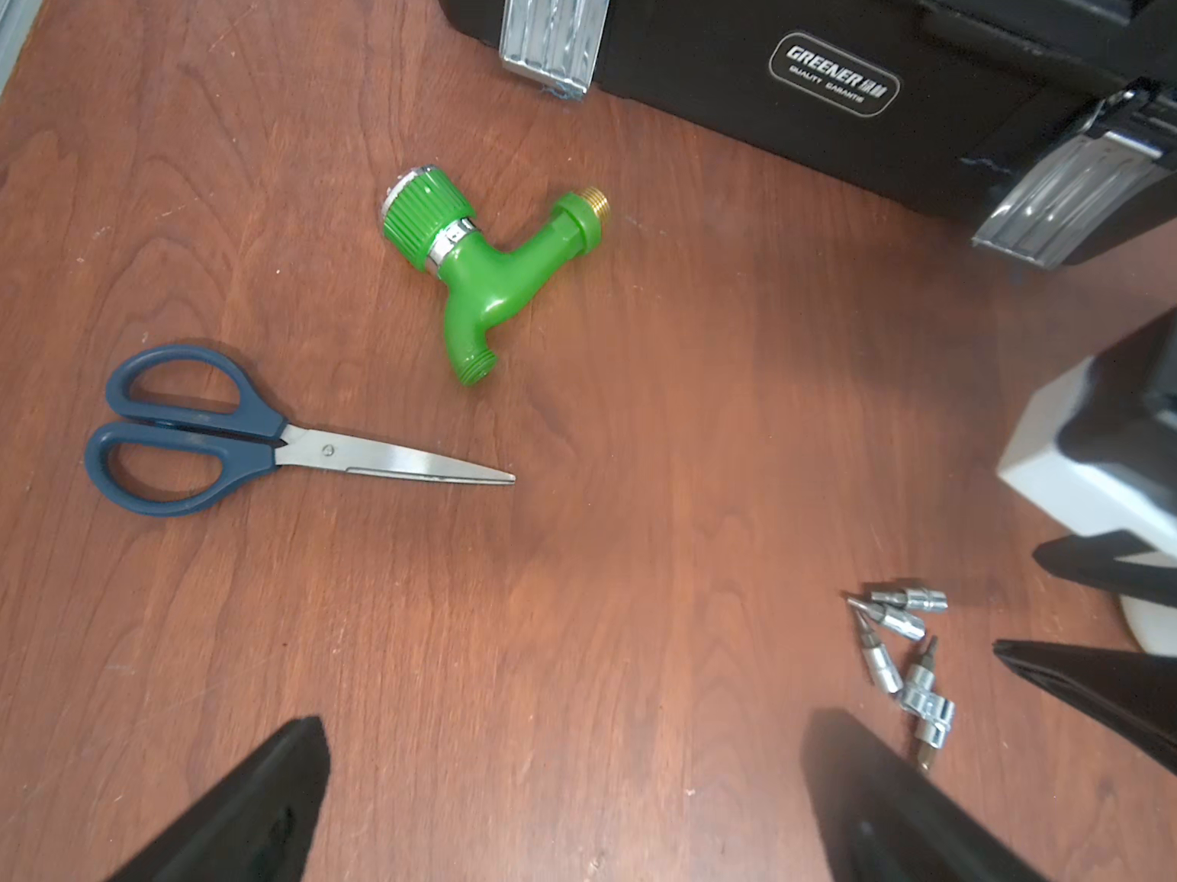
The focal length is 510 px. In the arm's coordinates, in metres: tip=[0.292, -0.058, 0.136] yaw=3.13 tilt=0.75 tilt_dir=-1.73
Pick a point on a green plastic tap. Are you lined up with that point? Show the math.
Green plastic tap: at (484, 263)
Going straight down, the gripper lands at: (530, 656)
Gap right in the image ≈ -0.024 m
Gap up in the image ≈ 0.154 m
Image right, in the arm's axes = (cos(yaw), sin(yaw)) = (cos(3.13), sin(3.13)) = (-1.000, 0.012)
Image up, in the arm's axes = (-sin(yaw), cos(yaw)) = (-0.012, -1.000)
Move = gap right * image right + gap up * image up = -0.024 * (-1.000, 0.012) + 0.154 * (-0.012, -1.000) = (0.022, -0.154) m
Target = tip + move = (0.292, -0.058) + (0.022, -0.154) = (0.314, -0.212) m
Distance to move = sqrt(0.022^2 + (-0.154)^2) = 0.156 m
Lined up (within 0.02 m)? 0.156 >= 0.02, so no
